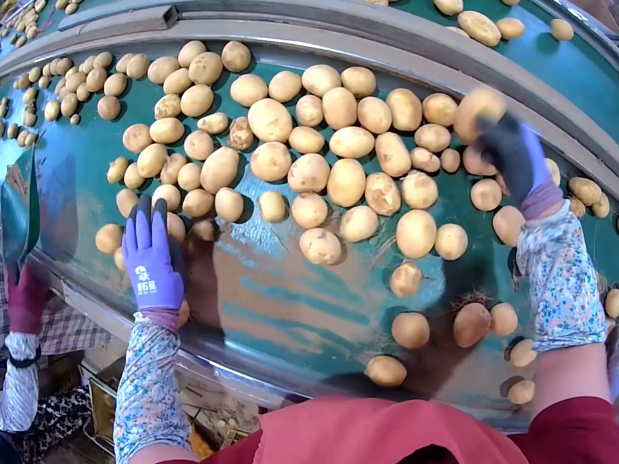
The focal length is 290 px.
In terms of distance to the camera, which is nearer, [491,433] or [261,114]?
[491,433]

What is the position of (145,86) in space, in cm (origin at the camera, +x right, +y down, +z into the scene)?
(-34.4, -30.9, 48.2)

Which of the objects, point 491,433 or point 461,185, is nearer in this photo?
point 491,433

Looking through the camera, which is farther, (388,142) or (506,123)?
(388,142)

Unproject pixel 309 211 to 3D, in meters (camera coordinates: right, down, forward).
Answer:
(0.000, -0.028, 0.391)

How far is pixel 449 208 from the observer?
16.26 inches

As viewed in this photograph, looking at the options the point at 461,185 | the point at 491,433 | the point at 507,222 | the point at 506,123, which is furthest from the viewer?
the point at 461,185

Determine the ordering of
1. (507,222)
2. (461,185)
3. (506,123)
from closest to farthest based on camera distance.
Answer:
(506,123), (507,222), (461,185)

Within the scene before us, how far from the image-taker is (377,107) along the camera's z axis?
37.6 cm

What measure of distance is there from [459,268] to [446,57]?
0.337 m

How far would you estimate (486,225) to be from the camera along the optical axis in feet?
1.329

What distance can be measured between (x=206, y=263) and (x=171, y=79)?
0.334m

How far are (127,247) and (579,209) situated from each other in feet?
2.399

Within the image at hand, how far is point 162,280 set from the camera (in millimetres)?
342

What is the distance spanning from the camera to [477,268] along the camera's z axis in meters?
0.405

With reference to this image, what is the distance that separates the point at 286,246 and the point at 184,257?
0.169 m

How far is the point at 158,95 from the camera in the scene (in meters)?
0.485

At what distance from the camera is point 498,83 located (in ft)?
1.141

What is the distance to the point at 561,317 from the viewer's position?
21.2cm

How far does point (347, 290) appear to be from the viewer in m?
0.420

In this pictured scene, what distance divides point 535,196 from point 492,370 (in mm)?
328

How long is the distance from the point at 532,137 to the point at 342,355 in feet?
1.326

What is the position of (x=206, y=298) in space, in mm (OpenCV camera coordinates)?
(-166, 103, 437)
